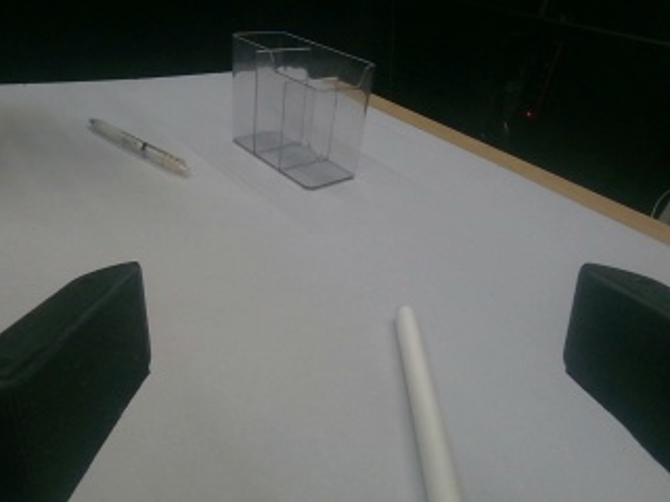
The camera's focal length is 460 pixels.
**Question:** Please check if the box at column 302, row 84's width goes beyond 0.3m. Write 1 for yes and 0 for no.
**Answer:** 0

